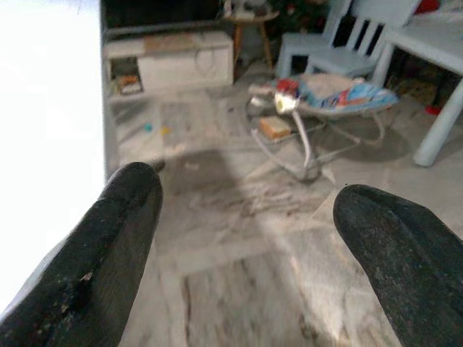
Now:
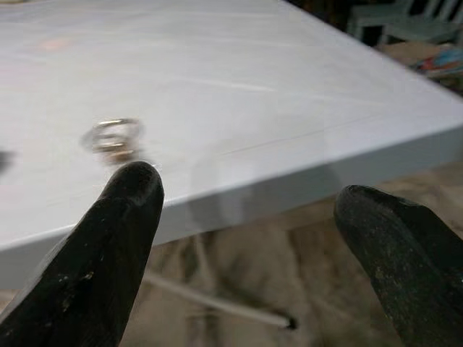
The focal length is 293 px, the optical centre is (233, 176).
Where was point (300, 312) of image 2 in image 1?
out of view
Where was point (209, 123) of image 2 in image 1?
out of view
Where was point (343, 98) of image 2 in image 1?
out of view
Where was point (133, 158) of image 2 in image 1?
out of view
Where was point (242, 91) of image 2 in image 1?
out of view
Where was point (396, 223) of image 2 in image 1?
on the gripper
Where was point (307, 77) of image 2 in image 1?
out of view
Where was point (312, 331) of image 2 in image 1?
out of view
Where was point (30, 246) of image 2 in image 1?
out of view
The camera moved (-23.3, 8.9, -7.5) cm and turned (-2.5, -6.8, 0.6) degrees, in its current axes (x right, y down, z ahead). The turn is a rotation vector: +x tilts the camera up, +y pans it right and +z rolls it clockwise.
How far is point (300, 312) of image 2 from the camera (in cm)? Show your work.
Same point in image 1: out of view, so can't triangulate
Estimated depth ≈ 83.9 cm
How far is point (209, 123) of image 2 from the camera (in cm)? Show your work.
Same point in image 1: out of view, so can't triangulate
Estimated depth ≈ 25.4 cm
